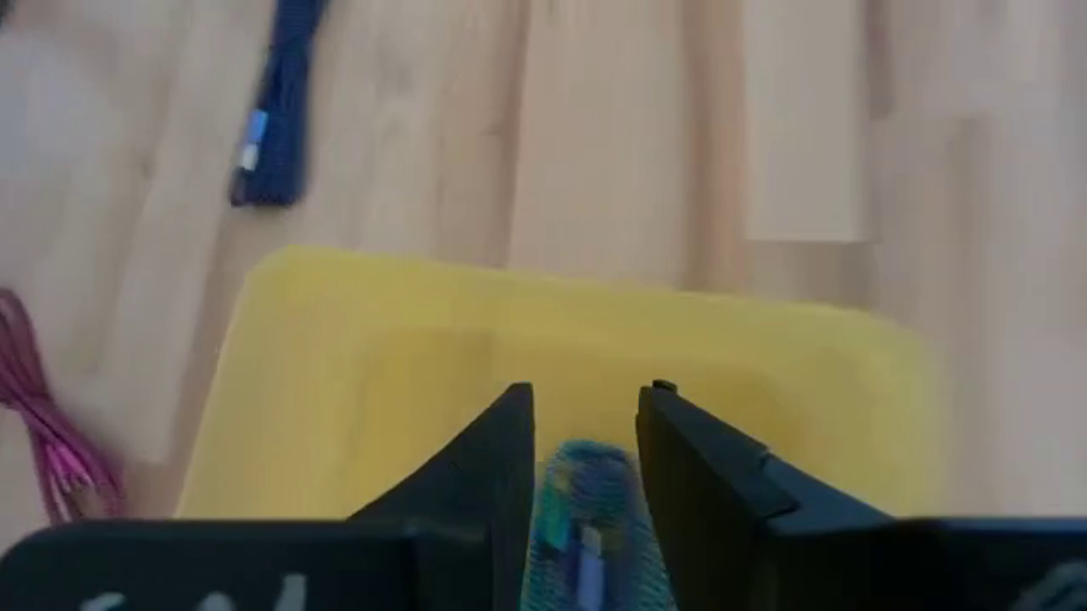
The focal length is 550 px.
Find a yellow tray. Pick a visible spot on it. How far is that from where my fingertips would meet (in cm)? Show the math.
Where the fingertips would meet: pixel (591, 403), depth: about 10.9 cm
Yellow tray: pixel (379, 345), depth: about 22.0 cm
Ahead = object depth - fingertip depth = 22.0 - 10.9 = 11.1 cm
Right of the fingertips: about -7.4 cm
Down from the fingertips: about -0.4 cm
Straight-line distance = sqrt(ahead^2 + right^2 + down^2) = sqrt(11.1^2 + (-7.4)^2 + (-0.4)^2) = 13.3 cm
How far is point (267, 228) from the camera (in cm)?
24.8
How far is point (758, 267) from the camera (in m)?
0.200
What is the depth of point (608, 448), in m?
0.187
